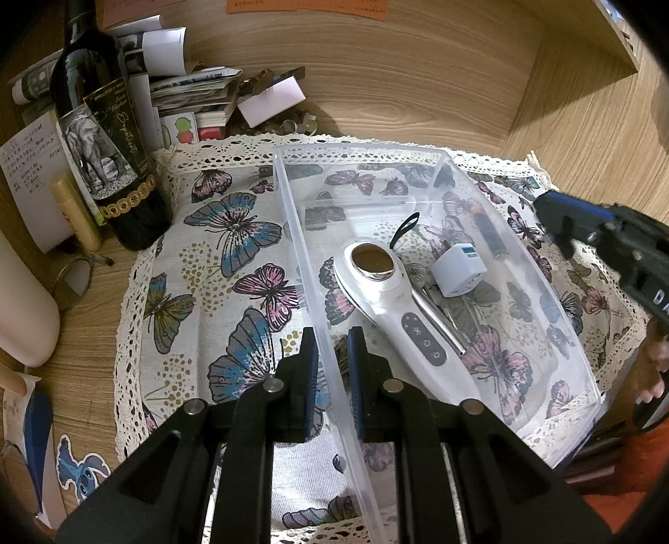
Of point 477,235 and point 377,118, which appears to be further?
point 377,118

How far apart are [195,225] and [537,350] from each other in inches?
12.82

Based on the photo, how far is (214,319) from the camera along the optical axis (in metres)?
0.170

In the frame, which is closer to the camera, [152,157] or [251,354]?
[251,354]

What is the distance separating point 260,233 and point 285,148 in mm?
78

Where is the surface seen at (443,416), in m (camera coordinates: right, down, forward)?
(0.033, 0.044, 0.066)

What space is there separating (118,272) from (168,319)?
0.097 meters

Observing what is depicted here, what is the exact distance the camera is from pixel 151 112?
0.158 meters

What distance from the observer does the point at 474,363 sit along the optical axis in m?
0.171

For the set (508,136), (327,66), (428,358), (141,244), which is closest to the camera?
(428,358)

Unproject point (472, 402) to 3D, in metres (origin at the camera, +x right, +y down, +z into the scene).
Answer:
(0.043, 0.040, 0.065)

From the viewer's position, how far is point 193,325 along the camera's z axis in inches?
6.48

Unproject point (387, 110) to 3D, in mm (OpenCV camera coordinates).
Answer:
(82, -249, 343)

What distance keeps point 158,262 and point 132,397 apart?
0.119m

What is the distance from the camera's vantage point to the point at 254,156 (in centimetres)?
24.7

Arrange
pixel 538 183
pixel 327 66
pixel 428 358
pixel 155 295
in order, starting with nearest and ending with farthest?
pixel 428 358 < pixel 155 295 < pixel 327 66 < pixel 538 183

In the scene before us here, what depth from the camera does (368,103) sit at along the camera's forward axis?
32.9cm

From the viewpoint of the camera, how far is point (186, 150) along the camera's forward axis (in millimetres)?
214

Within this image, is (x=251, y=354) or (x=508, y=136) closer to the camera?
(x=251, y=354)

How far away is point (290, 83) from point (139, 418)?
335mm

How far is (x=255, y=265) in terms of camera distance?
0.202m

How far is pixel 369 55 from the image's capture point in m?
0.265

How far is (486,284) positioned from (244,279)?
0.201m
